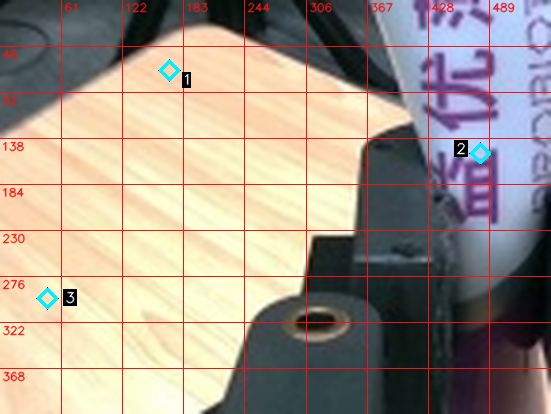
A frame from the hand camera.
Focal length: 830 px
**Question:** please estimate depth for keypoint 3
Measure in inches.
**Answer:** 15 in

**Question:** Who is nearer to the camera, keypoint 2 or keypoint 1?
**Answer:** Keypoint 2

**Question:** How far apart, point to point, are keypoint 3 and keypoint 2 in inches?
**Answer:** 13 in

